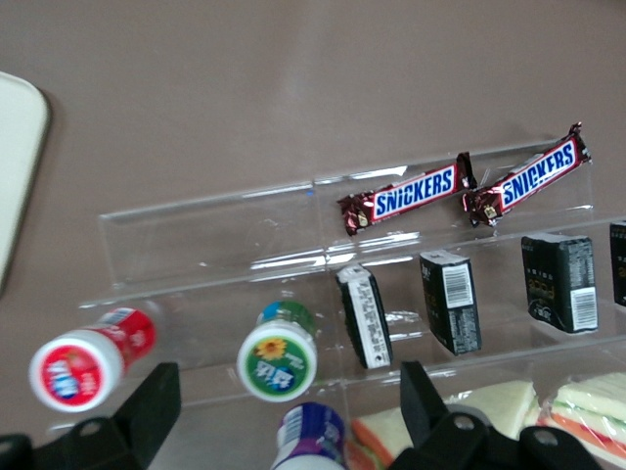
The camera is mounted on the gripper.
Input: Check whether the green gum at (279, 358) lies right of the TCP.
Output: No
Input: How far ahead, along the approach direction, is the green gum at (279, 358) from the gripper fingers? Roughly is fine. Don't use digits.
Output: One hundred three millimetres
